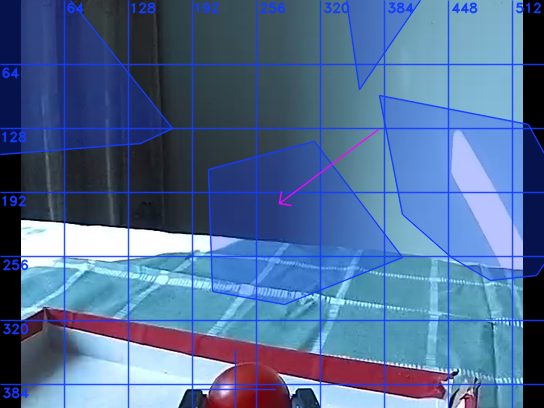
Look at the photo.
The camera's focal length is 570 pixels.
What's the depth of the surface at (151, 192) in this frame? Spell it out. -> One hundred forty-seven centimetres.
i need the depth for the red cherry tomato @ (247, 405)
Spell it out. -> Twelve centimetres.
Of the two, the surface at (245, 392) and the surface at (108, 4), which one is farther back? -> The surface at (108, 4).
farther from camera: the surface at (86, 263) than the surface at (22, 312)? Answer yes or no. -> Yes.
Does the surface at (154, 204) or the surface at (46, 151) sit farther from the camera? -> The surface at (154, 204).
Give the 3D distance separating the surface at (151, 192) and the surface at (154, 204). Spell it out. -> Three centimetres.
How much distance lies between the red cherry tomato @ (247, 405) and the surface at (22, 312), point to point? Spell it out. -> Forty-four centimetres.
